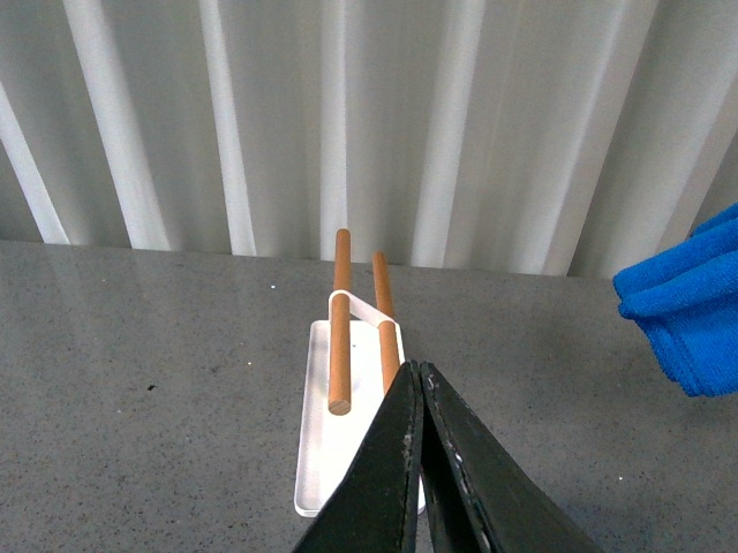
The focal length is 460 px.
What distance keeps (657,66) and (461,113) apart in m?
0.242

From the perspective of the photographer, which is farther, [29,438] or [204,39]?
[204,39]

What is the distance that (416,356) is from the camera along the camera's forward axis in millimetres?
537

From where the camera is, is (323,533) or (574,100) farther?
(574,100)

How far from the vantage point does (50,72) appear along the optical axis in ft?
1.978

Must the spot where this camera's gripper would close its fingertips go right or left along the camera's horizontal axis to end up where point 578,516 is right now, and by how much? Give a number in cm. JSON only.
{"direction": "right", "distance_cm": 16.2}

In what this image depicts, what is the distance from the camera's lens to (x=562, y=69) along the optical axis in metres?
0.561

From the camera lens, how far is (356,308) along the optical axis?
1.283 ft

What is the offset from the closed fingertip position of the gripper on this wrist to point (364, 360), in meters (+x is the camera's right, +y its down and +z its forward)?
(-0.014, 0.065, 0.420)

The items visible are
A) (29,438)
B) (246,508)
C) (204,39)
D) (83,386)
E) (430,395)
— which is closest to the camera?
(430,395)

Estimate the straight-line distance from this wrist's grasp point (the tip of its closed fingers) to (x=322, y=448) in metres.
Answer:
0.345

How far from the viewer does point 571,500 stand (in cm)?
38.6

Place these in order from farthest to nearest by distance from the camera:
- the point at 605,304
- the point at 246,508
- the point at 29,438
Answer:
the point at 605,304 → the point at 29,438 → the point at 246,508

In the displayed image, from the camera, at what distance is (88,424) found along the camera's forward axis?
431mm

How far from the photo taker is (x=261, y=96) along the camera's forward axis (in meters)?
0.583

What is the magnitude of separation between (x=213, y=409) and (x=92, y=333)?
21.0 centimetres

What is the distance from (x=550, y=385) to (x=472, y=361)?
8.8 cm

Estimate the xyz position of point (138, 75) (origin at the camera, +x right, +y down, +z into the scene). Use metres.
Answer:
(-0.290, -0.263, 0.575)

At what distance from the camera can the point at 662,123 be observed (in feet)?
1.926

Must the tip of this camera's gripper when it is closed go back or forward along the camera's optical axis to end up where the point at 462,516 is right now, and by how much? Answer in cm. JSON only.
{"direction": "back", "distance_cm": 3.6}

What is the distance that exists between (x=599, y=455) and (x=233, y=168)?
546 millimetres

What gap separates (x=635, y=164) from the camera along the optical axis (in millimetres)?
630

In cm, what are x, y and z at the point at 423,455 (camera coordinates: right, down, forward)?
(1.0, 3.1, 8.4)

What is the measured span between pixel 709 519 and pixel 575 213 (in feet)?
1.330

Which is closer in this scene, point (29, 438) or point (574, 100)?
point (29, 438)

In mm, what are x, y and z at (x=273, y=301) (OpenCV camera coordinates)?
(-127, 23, 616)

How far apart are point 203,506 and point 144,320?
28.4 cm
